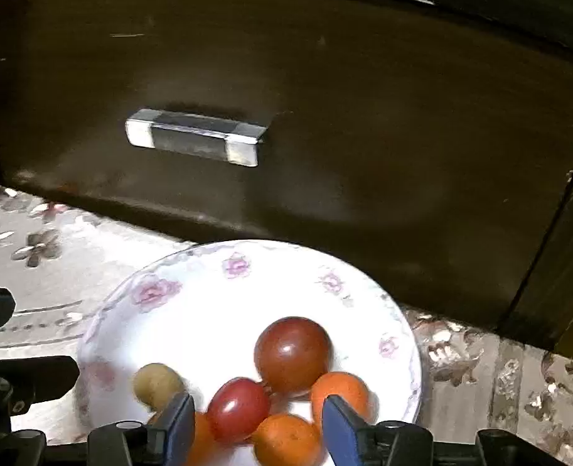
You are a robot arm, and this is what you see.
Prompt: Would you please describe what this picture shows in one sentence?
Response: Several small round fruits in red, orange and tan sit on a white plate with a pink floral rim, with a dark brown surface with a metallic handle behind it and black gripper parts at the edge of the view.

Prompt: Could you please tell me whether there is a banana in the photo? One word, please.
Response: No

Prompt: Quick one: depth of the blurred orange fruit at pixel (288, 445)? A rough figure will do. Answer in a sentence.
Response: The camera's distance to the blurred orange fruit at pixel (288, 445) comes out to 191 millimetres.

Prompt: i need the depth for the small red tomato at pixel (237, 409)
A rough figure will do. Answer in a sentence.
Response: The range from the camera to the small red tomato at pixel (237, 409) is 205 millimetres.

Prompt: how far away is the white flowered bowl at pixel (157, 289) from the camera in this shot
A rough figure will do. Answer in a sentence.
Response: From the viewpoint of this photo, the white flowered bowl at pixel (157, 289) is 273 millimetres away.

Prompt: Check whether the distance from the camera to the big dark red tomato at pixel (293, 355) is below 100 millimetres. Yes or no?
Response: No.

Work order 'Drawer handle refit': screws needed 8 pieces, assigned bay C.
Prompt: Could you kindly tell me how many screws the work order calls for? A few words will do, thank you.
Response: 8 pieces

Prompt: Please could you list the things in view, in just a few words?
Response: Floral plate, small round fruits, metallic handle, dark brown surface, black gripper parts

